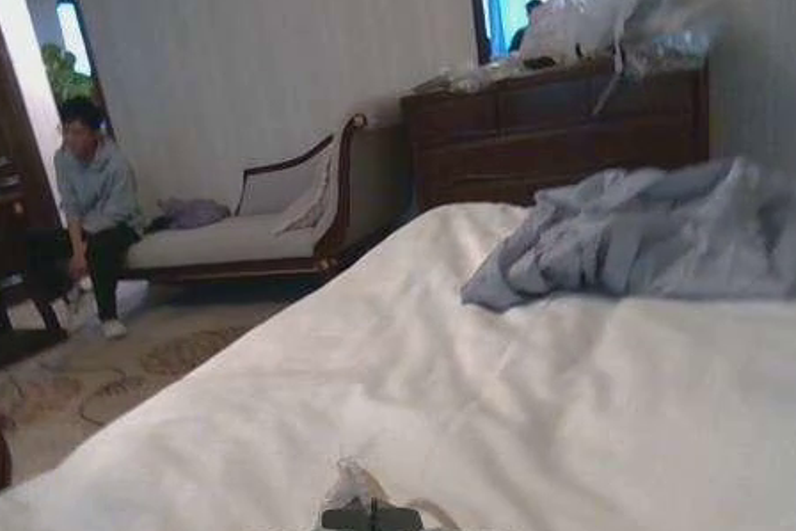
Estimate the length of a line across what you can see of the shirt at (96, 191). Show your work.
True span ~ 39.7 cm
Edges: (61, 199), (136, 183)
Span in the image = sqrt((136 - 61)**2 + (199 - 183)**2) = 77 px
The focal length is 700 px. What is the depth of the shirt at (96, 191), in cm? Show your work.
Depth = focal length * true span / span in the image = 700 * 39.7 / 77 = 360.9 cm
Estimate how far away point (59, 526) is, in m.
0.59
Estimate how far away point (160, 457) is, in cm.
66.4
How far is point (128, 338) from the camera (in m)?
3.50
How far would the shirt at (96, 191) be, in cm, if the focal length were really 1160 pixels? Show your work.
Depth = focal length * true span / span in the image = 1160 * 39.7 / 77 = 598.1 cm
